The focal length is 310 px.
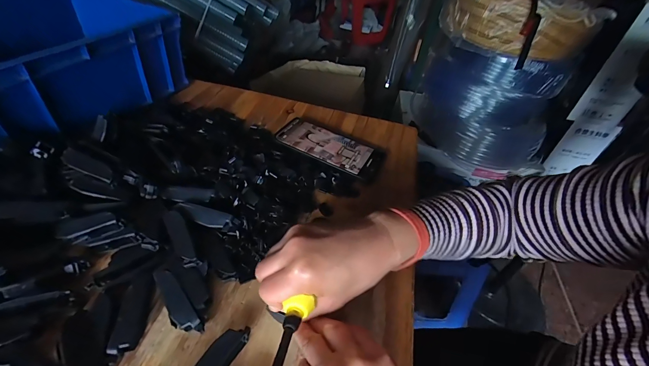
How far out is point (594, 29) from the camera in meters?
0.716

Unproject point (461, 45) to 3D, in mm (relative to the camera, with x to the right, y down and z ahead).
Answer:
(353, -351, 800)

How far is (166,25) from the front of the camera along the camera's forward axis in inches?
19.54

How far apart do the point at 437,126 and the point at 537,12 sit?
353mm

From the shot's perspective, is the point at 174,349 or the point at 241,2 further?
the point at 241,2

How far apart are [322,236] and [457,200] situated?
155mm

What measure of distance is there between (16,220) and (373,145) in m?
0.430

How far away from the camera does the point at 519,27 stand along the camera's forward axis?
700 mm

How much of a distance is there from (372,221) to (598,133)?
0.970 m

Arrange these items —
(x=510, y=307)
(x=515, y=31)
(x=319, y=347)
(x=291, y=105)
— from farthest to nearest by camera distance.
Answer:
1. (x=510, y=307)
2. (x=515, y=31)
3. (x=291, y=105)
4. (x=319, y=347)

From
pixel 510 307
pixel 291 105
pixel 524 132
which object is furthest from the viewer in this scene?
pixel 510 307

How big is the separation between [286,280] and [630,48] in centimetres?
95.4

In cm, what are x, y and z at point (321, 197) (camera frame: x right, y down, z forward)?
(-0.4, 1.9, 40.8)

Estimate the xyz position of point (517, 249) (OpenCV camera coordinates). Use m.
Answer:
(0.205, 0.070, 0.331)

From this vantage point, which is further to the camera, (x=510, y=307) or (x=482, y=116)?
(x=510, y=307)

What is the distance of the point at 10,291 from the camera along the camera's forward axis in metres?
0.263

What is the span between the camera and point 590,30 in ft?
2.348

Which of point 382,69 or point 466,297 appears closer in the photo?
point 466,297

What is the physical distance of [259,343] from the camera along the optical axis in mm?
278

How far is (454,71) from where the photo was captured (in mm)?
877

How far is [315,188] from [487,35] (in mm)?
625

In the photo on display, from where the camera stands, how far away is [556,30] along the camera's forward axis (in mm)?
701

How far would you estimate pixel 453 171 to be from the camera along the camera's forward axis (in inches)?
39.49
